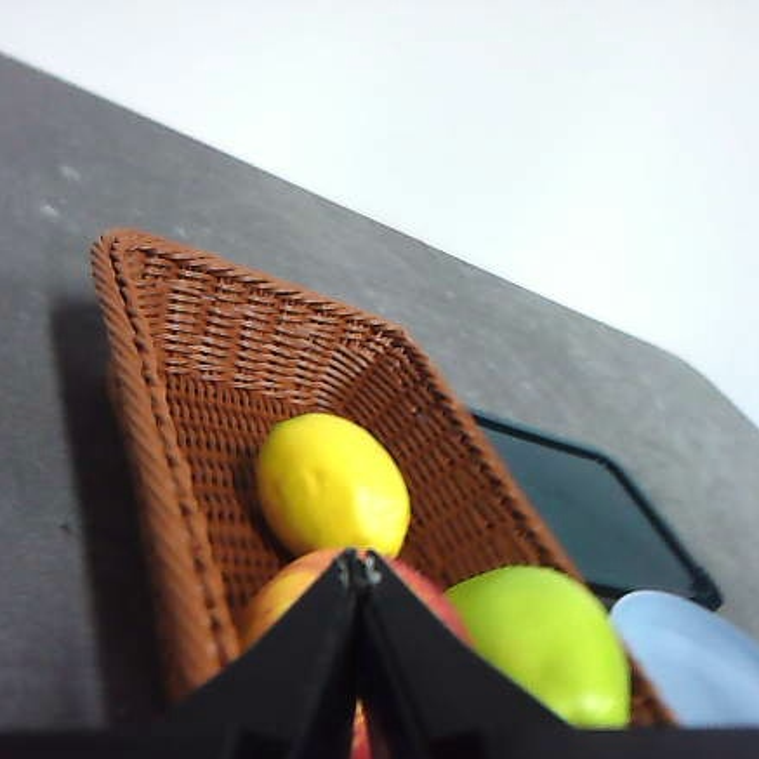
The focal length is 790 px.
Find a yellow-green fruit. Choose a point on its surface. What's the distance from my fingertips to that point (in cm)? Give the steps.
Where the fingertips would meet: pixel (358, 577), depth ≈ 13.3 cm
Yellow-green fruit: pixel (537, 624), depth ≈ 26.4 cm
Forward = object depth - fingertip depth = 26.4 - 13.3 = 13.1 cm
Right of the fingertips ≈ 6.0 cm
Down from the fingertips ≈ 4.2 cm
Total distance = √(forward² + right² + down²) = √(13.1² + 6.0² + 4.2²) = 15.0 cm
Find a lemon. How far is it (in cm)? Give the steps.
Position in the image: (332, 490)
Opposite edges: (257, 483), (405, 486)
Size in pixels = √((405 - 257)² + (486 - 483)²) = 148 px
Actual size ≈ 6.0 cm
Depth = focal length · actual size / size in pixels = 790 · 6.0 / 148 = 32.0 cm
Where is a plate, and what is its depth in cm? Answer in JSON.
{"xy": [718, 678], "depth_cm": 47.5}
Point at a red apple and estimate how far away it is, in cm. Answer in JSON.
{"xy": [254, 617], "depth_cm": 22.7}
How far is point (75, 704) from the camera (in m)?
0.242
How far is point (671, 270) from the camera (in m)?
1.041
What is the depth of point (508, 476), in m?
0.386
